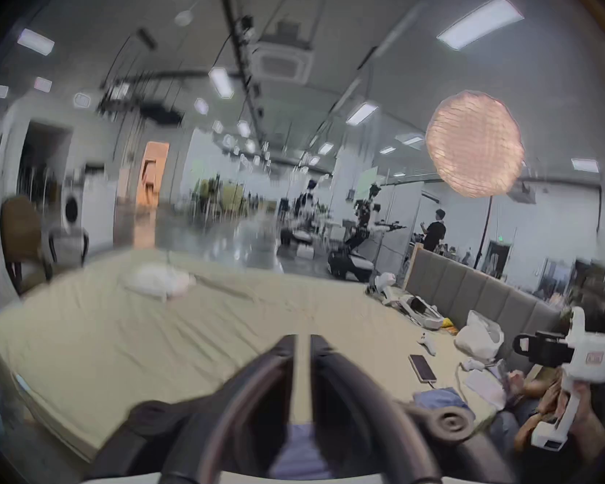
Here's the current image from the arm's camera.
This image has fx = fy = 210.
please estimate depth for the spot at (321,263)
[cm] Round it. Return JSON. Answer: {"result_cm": 371}
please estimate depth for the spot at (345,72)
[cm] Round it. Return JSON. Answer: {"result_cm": 441}
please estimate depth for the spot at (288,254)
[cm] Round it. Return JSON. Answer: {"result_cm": 384}
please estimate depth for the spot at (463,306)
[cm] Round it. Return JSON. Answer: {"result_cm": 90}
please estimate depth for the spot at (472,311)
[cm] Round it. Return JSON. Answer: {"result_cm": 80}
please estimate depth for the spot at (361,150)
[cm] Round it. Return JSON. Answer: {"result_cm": 618}
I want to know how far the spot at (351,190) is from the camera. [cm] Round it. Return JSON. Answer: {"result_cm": 626}
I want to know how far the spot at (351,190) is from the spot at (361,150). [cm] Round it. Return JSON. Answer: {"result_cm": 144}
